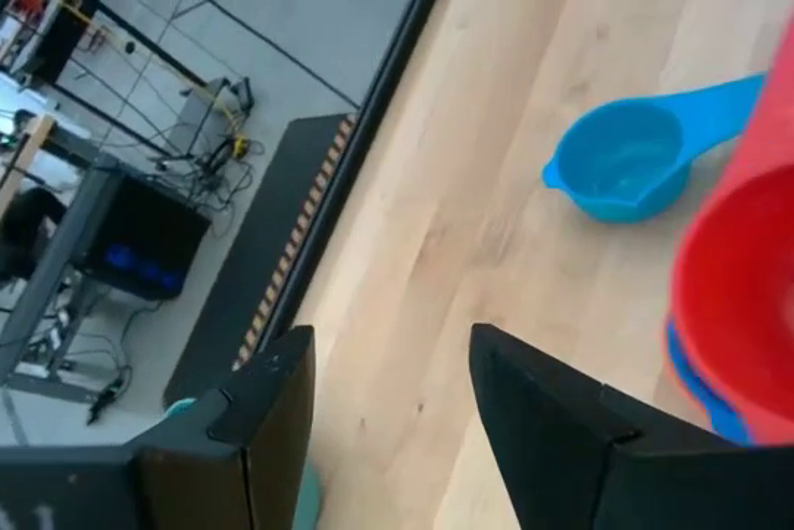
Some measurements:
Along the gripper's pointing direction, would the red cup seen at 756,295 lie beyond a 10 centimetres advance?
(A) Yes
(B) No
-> B
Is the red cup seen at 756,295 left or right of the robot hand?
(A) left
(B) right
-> B
